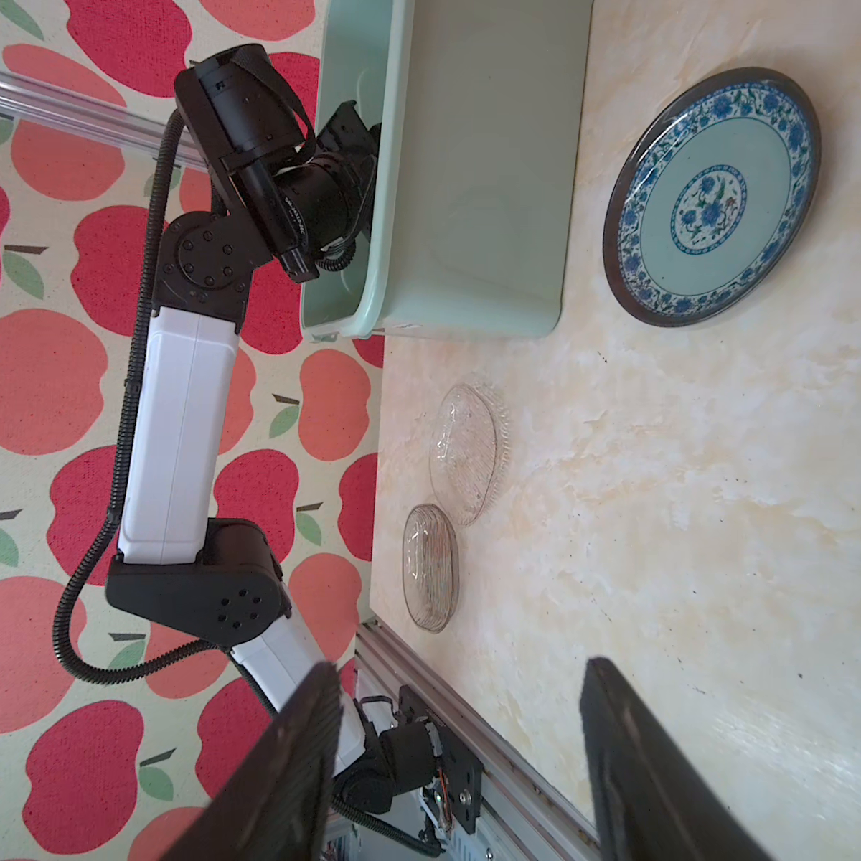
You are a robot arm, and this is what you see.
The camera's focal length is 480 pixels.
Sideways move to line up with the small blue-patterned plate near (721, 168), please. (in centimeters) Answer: Should be 17.6 centimeters to the right.
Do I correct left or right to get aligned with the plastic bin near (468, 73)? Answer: Right, as far as I can tell.
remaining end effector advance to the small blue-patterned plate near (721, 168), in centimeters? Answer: Something like 28.6 centimeters.
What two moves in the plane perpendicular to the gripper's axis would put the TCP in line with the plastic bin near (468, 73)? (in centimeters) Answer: Move the gripper 1.2 centimeters to the right and 13.7 centimeters up.
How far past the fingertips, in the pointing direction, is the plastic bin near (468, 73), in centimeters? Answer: 37.3 centimeters or so.
